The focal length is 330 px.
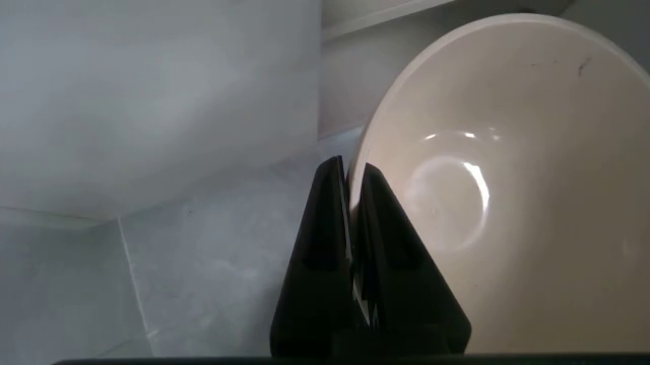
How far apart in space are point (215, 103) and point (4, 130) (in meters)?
0.15

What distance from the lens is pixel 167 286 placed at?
0.64 m

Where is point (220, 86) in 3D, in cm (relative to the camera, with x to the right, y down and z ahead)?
(-8.6, -8.5, 27.6)

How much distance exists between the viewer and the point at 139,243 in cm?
64.6

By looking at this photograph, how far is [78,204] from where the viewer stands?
17.01 inches

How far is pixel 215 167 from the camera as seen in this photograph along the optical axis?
1.597ft

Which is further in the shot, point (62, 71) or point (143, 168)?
point (143, 168)

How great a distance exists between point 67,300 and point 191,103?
40.4 cm

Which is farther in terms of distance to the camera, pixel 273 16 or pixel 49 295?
pixel 49 295

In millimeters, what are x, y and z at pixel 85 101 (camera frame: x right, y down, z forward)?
(-167, -61, 229)

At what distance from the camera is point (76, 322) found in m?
0.49

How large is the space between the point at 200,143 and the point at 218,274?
354 millimetres

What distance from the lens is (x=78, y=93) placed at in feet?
0.72

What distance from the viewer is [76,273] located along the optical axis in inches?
20.23

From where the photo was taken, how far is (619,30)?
37.6 centimetres

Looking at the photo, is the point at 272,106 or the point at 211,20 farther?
the point at 272,106

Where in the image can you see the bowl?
(508, 183)

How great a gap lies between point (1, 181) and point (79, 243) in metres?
0.28
